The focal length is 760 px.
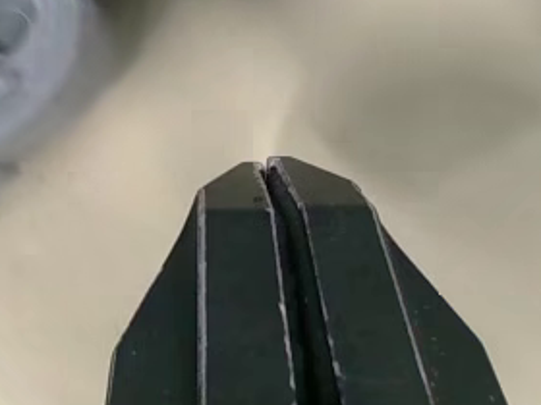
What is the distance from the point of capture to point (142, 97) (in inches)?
4.38

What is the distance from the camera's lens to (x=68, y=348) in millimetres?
113

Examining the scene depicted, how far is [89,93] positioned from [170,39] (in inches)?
0.57

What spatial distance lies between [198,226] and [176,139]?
0.04 m

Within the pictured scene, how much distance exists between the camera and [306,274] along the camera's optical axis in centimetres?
7.0

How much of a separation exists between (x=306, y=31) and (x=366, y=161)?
2.0cm

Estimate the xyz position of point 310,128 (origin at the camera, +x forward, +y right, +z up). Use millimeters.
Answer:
(106, 5, 11)

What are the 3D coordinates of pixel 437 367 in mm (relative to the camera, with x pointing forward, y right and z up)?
(64, 13, -13)

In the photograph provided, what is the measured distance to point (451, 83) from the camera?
0.10 m

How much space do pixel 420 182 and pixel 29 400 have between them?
67 mm

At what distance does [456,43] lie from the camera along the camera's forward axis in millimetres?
104

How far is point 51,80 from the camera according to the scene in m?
0.10

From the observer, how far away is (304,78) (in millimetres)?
106

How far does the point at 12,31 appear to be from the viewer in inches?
4.36

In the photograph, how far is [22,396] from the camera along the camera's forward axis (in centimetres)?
11.5

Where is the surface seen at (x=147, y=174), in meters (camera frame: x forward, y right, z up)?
(0.111, -0.018, 0.004)

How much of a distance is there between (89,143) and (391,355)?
66mm
